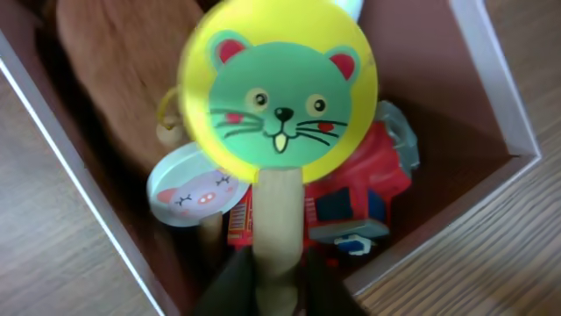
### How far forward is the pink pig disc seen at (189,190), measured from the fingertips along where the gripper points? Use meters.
0.039 m.

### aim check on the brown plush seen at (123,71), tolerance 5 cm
Nope.

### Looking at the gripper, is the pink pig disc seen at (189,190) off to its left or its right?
Left.

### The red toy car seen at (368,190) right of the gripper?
Yep.

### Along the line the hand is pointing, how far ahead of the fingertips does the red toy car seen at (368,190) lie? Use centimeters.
3.7 cm.

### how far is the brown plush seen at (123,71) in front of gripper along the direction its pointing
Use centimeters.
4.1 cm.

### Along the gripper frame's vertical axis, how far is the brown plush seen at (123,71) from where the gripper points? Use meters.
Up by 0.054 m.

